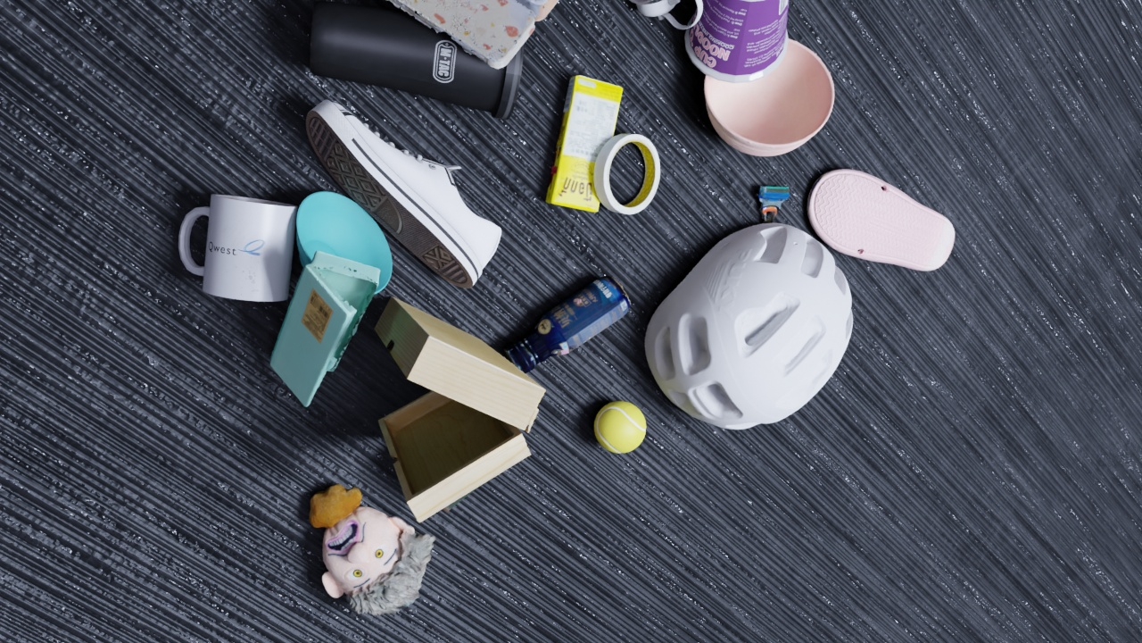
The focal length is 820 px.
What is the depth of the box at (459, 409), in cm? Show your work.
Opposite edges: (416, 308), (418, 522)
Actual size across the line of sight ≈ 22.2 cm
Size in pixels = √((418 − 416)² + (522 − 308)²) = 214 px
Depth = focal length × actual size / size in pixels = 820 × 22.2 / 214 = 85.1 cm
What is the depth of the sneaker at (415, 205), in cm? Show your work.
Opposite edges: (316, 105), (491, 260)
Actual size across the line of sight ≈ 25.3 cm
Size in pixels = √((491 − 316)² + (260 − 105)²) = 234 px
Depth = focal length × actual size / size in pixels = 820 × 25.3 / 234 = 88.7 cm
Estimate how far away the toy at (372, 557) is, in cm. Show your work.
Opposite edges: (358, 488), (358, 613)
Actual size across the line of sight ≈ 14.4 cm
Size in pixels = 613 − 488 = 125 px
Depth = focal length × actual size / size in pixels = 820 × 14.4 / 125 = 94.5 cm
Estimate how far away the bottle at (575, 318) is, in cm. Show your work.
Opposite edges: (513, 363), (623, 289)
Actual size across the line of sight ≈ 15.9 cm
Size in pixels = √((623 − 513)² + (363 − 289)²) = 133 px
Depth = focal length × actual size / size in pixels = 820 × 15.9 / 133 = 98.0 cm
